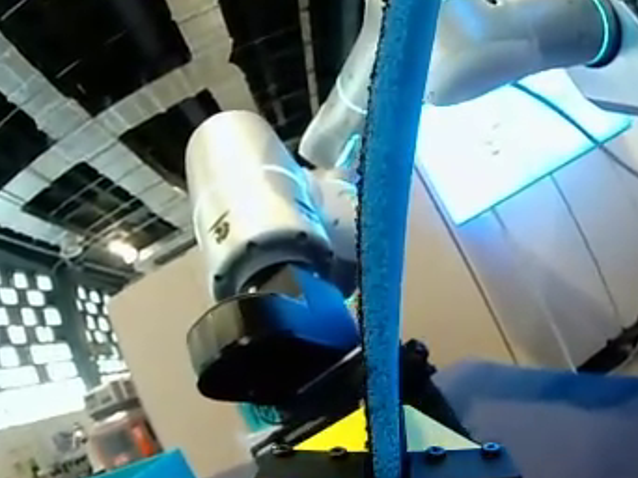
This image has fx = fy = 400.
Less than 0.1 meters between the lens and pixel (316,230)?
nope
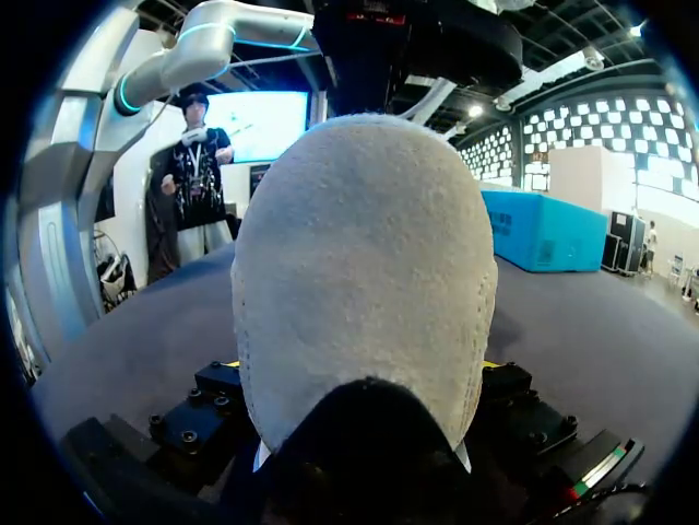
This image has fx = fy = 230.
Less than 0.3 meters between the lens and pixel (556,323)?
yep
